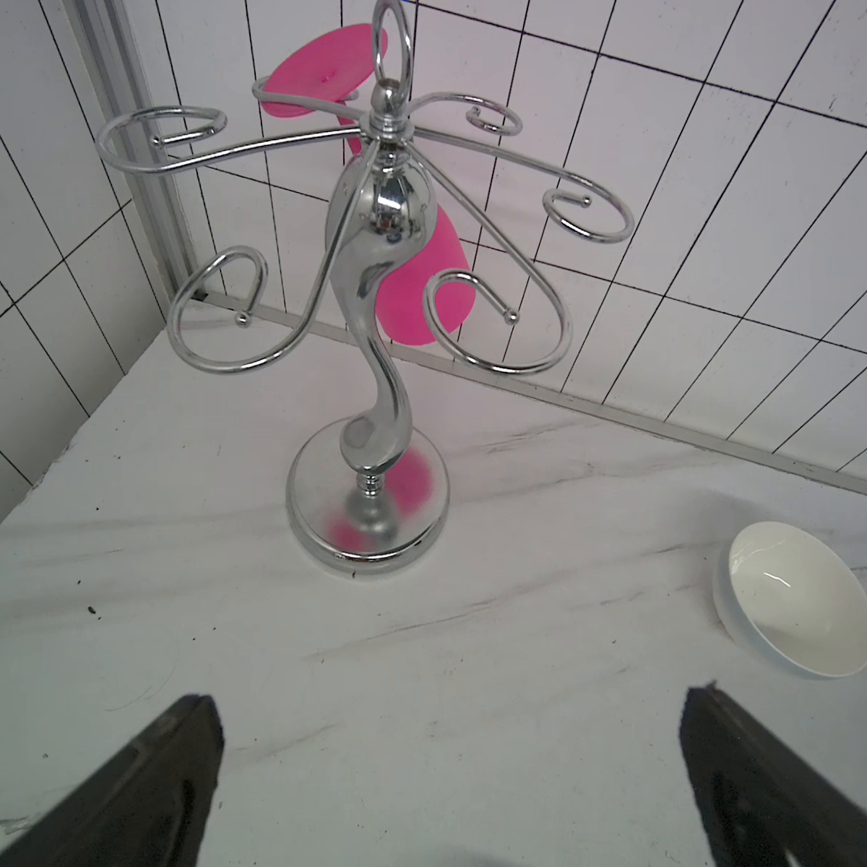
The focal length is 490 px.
Along the gripper's forward direction, how far do the fingertips have left to the chrome stand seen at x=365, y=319? Tell me briefly. Something like 0.221 meters.
Left or right: where is the chrome stand relative to the jaws? Tell me briefly. For the chrome stand, it's left.
What's the end-effector-frame vertical offset between the gripper's line and the chrome stand? Tell me briefly. 0.016 meters up in the tool frame.
